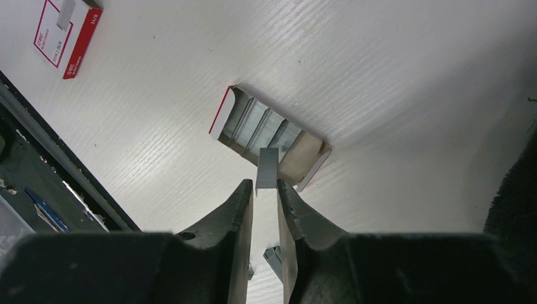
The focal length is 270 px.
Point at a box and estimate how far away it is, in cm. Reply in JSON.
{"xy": [69, 17], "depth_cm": 19.2}
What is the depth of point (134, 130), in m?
0.227
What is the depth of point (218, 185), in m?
0.218
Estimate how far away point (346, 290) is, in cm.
3.5
